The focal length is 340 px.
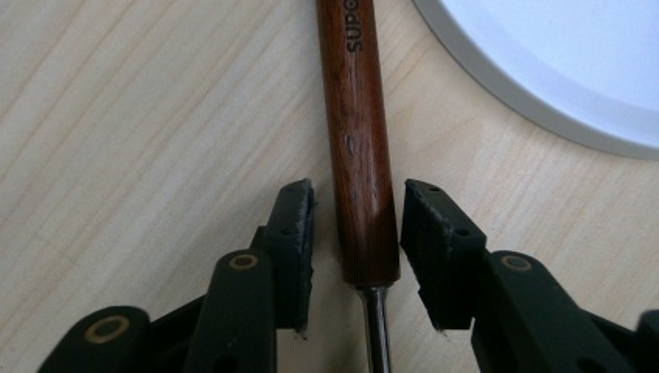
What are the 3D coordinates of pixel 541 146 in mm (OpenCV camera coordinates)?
(75, -14, 118)

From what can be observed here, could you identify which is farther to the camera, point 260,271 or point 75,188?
point 75,188

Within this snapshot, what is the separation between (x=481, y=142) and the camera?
0.12 m

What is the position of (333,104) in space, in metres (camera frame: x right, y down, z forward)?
(0.001, -0.026, 0.105)

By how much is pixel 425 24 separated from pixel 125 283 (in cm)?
13.8

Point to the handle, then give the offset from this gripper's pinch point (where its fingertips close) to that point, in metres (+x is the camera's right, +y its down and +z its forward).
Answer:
[358,146], offset (-0.001, -0.020, -0.011)

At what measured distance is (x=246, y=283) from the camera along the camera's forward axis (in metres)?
0.06

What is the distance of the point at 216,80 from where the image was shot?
11.8 centimetres

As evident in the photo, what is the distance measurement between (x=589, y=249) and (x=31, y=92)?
20.5 centimetres

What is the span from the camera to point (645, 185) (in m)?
0.12

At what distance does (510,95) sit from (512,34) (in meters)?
0.02

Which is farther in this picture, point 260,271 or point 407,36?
point 407,36

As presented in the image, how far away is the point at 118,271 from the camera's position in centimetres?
11.5

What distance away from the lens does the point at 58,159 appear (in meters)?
0.12

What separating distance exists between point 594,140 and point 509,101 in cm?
3.1

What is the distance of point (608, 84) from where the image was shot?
0.11 metres

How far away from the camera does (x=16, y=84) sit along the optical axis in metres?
0.12

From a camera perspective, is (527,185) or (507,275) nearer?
(507,275)
